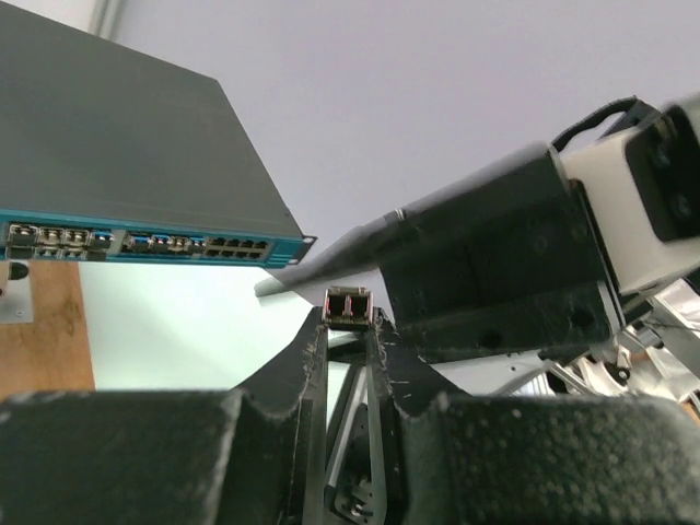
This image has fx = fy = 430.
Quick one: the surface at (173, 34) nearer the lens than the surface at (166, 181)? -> No
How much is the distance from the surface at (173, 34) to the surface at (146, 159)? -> Approx. 48.9 cm
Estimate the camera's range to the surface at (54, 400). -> Approx. 3.4 cm
